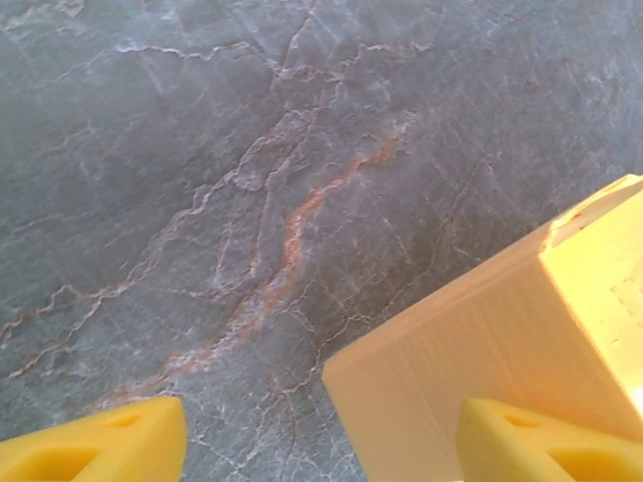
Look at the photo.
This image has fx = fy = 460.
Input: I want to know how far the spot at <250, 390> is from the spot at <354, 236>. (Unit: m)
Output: about 0.070 metres
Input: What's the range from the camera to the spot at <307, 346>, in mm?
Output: about 160 millimetres
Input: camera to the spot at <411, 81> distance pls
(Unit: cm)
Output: about 21.4 centimetres
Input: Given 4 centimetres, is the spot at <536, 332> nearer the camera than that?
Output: no
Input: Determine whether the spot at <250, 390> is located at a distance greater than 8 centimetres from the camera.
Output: yes
